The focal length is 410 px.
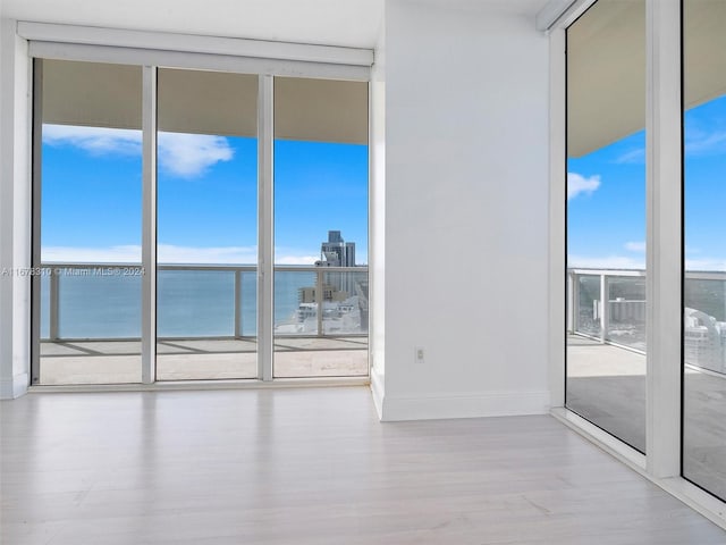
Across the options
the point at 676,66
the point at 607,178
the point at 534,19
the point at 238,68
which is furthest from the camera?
the point at 238,68

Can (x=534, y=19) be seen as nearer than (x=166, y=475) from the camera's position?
No

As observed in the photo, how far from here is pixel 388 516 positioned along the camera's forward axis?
1727 mm

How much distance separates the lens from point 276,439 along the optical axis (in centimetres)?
248

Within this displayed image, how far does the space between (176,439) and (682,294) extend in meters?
2.86

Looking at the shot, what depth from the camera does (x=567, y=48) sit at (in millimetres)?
2992

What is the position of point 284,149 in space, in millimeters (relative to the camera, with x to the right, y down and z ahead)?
(-699, -1091, 3652)

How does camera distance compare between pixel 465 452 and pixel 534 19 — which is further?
pixel 534 19

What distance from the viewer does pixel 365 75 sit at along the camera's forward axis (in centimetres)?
368

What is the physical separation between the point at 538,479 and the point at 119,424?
2.56m

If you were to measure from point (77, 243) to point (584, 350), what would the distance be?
4037mm

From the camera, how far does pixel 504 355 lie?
2.98m

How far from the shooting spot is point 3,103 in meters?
3.21

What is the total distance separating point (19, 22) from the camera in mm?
3230

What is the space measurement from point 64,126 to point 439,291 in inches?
132

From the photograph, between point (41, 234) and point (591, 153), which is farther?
point (41, 234)

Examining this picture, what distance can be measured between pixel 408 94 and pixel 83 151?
2733 mm

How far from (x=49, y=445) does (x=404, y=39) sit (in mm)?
3400

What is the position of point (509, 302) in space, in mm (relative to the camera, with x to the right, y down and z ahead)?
(1060, 217, 2973)

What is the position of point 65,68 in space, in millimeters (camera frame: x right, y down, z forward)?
(-2477, -1694, 3428)

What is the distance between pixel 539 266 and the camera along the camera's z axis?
300 cm

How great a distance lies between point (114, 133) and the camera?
137 inches

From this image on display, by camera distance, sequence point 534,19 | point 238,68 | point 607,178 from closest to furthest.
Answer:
point 607,178, point 534,19, point 238,68
